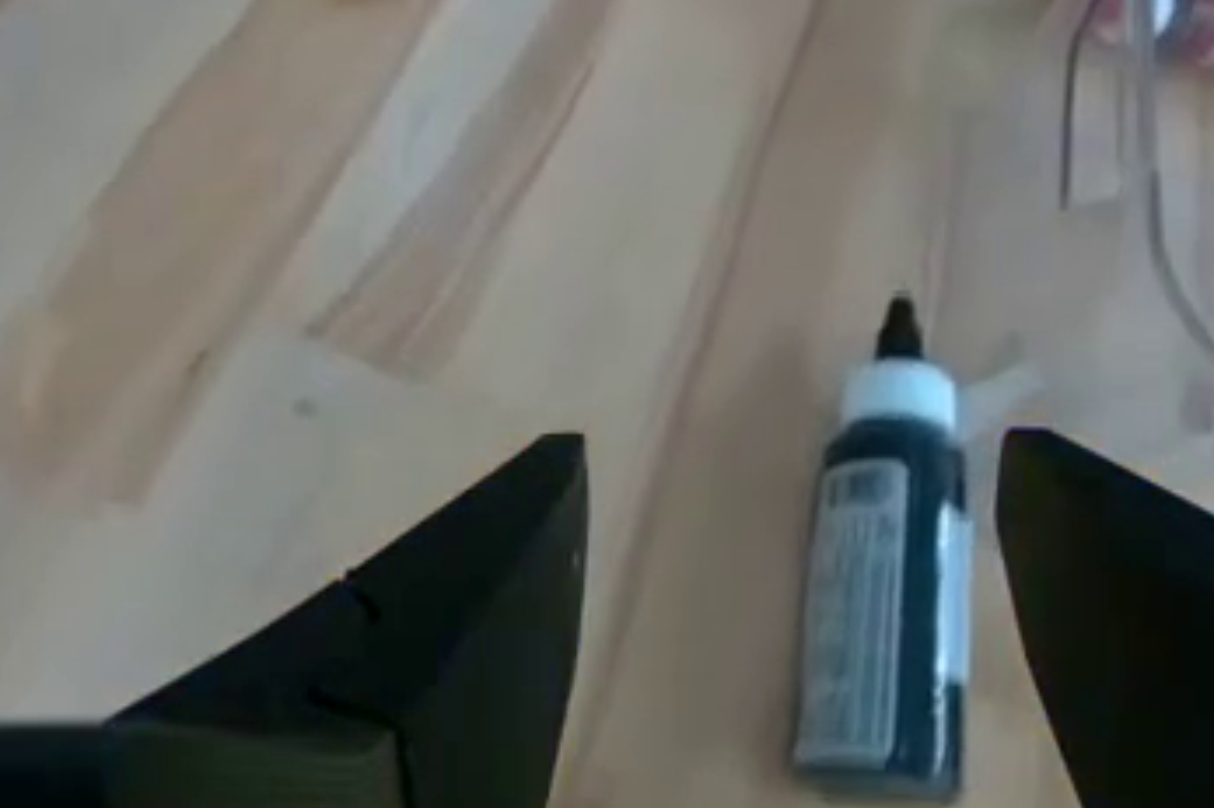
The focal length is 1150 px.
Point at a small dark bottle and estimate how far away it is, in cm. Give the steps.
Location: (872, 585)
Opposite edges: (809, 542), (969, 553)
Size in the image = sqrt((969 - 809)**2 + (553 - 542)**2) = 160 px
True size ~ 3.5 cm
Distance from the camera = focal length * true size / size in the image = 1150 * 3.5 / 160 = 25.2 cm
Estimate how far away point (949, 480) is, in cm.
25.6
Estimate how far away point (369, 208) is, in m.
0.276
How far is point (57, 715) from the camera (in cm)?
20.7
